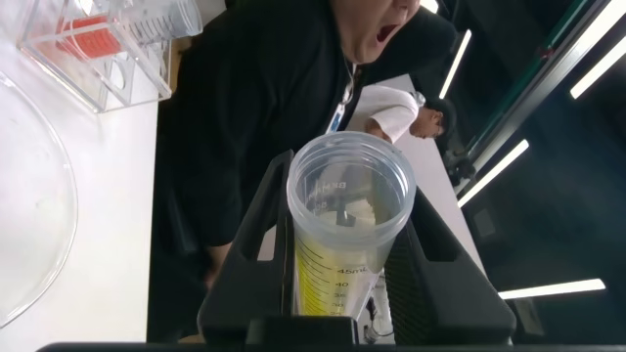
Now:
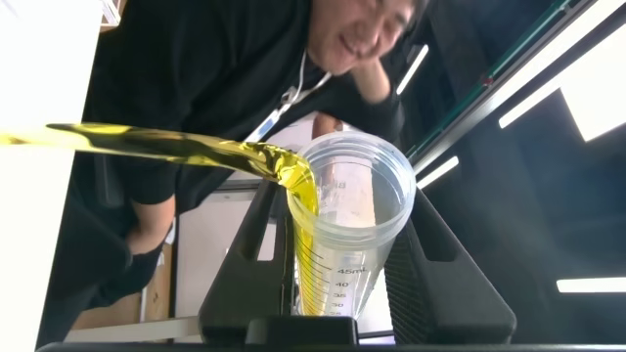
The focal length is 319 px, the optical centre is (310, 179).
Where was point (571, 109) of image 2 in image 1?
out of view
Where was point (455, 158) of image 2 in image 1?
[524, 142]
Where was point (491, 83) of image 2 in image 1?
[551, 53]
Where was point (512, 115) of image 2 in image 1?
[585, 83]
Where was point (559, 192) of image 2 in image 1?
out of view
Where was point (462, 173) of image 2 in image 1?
[535, 156]
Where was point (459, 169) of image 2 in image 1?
[531, 152]
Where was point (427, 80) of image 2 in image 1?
[477, 66]
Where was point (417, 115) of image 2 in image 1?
[472, 104]
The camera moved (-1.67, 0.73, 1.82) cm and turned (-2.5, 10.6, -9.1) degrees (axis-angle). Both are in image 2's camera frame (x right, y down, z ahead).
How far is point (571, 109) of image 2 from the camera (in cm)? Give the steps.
Match in image 1: out of view, so can't triangulate
Estimated depth ≈ 218.6 cm
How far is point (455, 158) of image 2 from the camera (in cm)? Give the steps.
Match in image 1: (524, 142)
Lens distortion: small
With the camera's turn undone = (524, 142) rotated by (2.5, -10.6, 9.1) degrees = (452, 159)
Shift in x = 452 - 455 = -3 px, too small to triangulate
Estimated depth ≈ 361.3 cm
